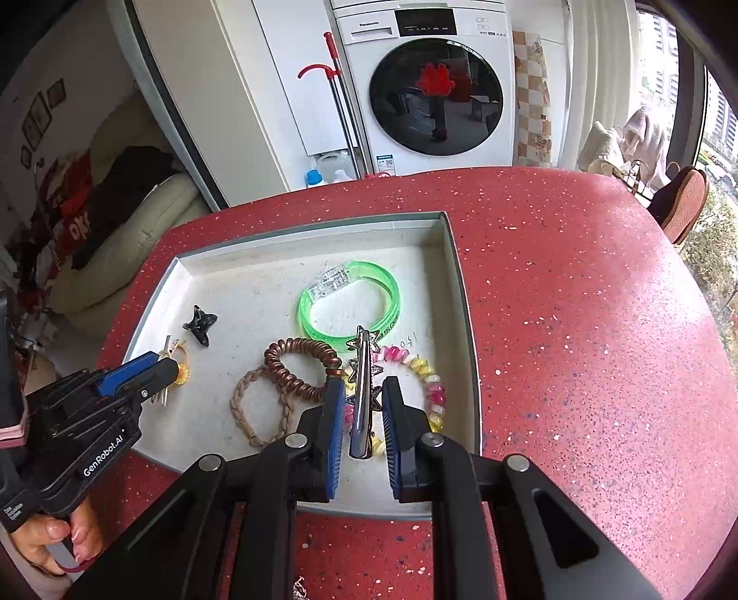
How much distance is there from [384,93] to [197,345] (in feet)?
3.369

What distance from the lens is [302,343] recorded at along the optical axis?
193 millimetres

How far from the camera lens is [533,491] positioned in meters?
0.051

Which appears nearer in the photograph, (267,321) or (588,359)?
(588,359)

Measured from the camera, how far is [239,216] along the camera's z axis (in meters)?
0.360

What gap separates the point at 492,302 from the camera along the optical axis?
198 millimetres

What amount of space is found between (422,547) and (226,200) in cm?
112.3

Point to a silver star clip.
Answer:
(363, 383)

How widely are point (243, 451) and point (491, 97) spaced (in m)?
1.199

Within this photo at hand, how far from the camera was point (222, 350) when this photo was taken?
0.222 meters

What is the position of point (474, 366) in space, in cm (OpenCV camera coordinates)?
(5.9, 2.7, 13.9)

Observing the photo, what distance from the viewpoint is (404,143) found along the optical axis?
96.1cm

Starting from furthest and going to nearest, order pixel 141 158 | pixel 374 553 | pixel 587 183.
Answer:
pixel 141 158 → pixel 587 183 → pixel 374 553

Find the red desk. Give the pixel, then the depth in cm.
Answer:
[577,323], 17.0 cm

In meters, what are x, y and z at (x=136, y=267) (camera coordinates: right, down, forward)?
(-0.731, -0.157, 0.704)

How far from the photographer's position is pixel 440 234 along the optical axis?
0.226 meters

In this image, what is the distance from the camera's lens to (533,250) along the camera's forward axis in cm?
21.7

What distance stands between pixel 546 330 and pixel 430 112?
1.017 metres

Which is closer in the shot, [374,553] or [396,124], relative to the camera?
[374,553]
